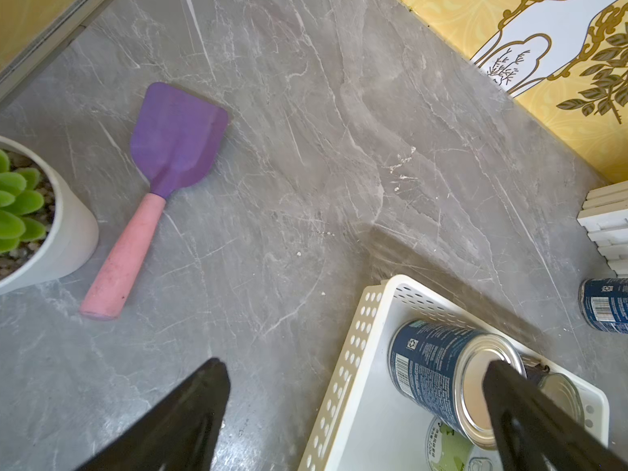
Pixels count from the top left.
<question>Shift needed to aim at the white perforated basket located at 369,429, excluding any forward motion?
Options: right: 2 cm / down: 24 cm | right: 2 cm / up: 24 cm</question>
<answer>right: 2 cm / down: 24 cm</answer>
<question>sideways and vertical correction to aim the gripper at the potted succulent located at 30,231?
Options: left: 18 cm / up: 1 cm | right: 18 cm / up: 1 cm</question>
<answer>left: 18 cm / up: 1 cm</answer>
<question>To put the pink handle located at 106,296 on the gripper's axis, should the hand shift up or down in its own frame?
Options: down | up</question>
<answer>down</answer>
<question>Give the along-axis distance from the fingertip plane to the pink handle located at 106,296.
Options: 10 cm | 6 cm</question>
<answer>10 cm</answer>
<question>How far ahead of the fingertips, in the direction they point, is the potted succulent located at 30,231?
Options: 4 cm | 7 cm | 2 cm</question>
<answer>7 cm</answer>
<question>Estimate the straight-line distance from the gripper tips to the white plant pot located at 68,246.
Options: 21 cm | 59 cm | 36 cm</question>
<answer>21 cm</answer>
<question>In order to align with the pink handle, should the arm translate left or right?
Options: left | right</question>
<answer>left</answer>
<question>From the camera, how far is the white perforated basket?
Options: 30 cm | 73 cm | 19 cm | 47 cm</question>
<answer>30 cm</answer>
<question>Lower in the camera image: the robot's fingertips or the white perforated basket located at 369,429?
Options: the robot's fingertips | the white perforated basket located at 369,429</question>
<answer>the white perforated basket located at 369,429</answer>
